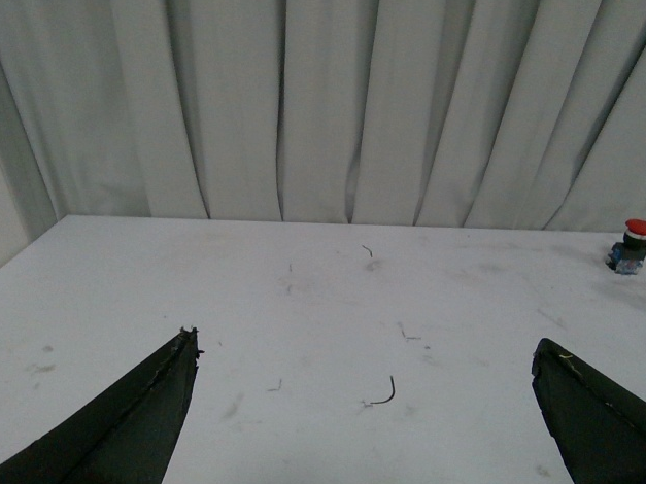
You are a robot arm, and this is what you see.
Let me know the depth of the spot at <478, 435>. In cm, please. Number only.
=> 36.5
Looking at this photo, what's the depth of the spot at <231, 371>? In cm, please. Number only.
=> 41.8
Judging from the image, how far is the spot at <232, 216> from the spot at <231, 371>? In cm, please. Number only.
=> 33.3
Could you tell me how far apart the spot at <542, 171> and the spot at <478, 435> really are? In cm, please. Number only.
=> 43.9
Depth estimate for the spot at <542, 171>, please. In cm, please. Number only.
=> 63.4
